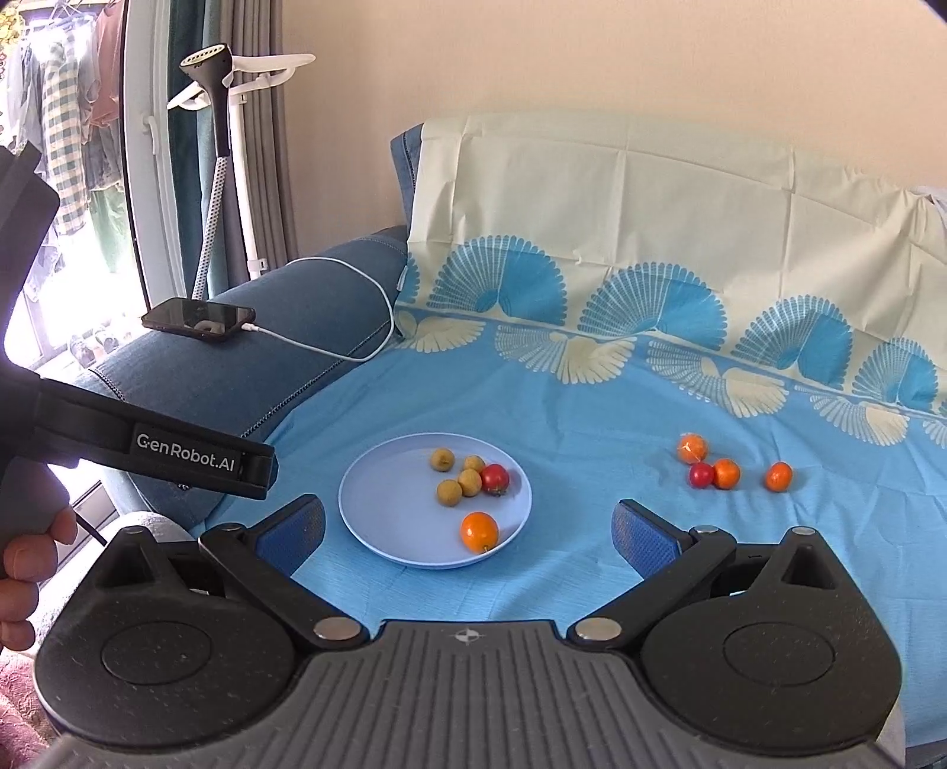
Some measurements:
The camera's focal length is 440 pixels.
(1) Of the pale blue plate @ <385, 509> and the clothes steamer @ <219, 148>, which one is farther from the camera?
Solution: The clothes steamer
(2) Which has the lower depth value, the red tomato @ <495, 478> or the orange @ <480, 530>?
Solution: The orange
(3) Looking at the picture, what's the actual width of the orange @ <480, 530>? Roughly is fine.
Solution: Approximately 3 cm
